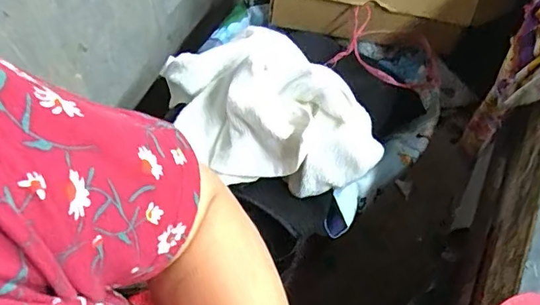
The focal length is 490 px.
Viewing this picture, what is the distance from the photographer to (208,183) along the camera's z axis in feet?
1.053

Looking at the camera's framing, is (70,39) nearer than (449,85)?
Yes

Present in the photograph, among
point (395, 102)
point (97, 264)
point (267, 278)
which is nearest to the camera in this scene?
point (97, 264)

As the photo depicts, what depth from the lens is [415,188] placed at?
3.697 ft

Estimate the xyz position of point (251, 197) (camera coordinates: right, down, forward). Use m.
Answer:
(-0.019, 0.046, 0.504)

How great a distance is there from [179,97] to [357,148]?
0.820 feet

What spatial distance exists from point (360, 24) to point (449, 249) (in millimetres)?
638

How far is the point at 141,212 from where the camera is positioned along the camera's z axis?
0.781 ft

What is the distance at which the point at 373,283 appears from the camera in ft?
3.531

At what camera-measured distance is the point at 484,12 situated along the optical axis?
0.629m

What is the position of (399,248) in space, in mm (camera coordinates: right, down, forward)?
(290, 215, 1097)

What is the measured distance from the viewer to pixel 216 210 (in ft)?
1.029

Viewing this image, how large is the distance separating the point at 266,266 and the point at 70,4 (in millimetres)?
384

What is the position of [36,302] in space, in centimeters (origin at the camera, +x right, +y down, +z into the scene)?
(-8.6, 5.5, 17.9)

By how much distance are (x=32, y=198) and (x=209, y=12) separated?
644 millimetres

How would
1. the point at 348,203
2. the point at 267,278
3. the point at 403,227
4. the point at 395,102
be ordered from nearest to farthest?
the point at 267,278 → the point at 348,203 → the point at 395,102 → the point at 403,227

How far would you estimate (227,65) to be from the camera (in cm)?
56.2

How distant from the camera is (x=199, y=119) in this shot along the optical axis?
549 mm

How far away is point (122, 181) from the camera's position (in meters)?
0.223

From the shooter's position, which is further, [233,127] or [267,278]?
[233,127]

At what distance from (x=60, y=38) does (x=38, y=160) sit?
398 millimetres

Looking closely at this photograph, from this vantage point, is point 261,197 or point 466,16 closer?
point 261,197

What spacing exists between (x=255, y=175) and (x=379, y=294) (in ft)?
2.231
